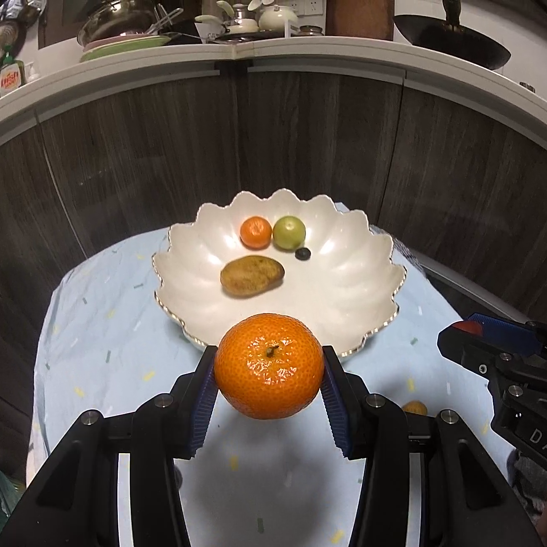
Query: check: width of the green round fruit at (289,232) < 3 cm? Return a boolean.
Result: false
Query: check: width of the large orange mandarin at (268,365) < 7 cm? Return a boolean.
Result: true
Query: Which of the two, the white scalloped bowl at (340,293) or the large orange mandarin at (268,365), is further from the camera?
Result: the white scalloped bowl
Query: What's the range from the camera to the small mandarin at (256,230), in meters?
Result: 0.356 m
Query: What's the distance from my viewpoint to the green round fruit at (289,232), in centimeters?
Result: 34.9 cm
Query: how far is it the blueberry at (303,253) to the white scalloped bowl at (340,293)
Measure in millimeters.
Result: 79 mm
